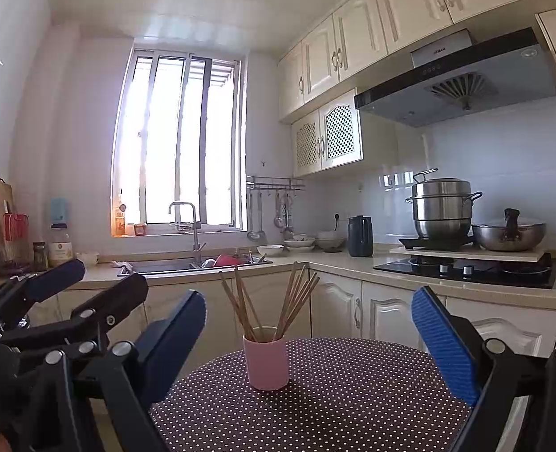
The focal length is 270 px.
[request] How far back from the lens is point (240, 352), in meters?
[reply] 0.62
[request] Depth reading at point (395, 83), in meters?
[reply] 0.93
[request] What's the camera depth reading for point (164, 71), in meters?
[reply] 1.68
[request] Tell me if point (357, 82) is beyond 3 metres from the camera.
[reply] No.
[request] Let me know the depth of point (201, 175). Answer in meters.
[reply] 1.82
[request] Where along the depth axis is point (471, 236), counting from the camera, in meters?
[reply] 0.94
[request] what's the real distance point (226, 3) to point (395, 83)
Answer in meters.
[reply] 1.18
